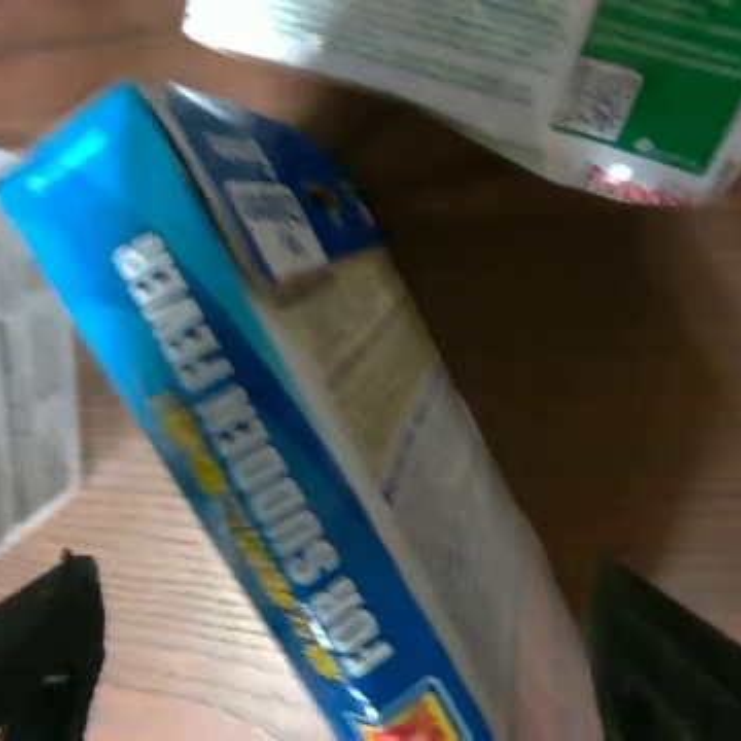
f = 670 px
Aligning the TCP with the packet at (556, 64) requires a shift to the right.
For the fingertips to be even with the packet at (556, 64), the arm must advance 9.6 centimetres.
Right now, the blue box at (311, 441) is 2.7 centimetres from the gripper tips.
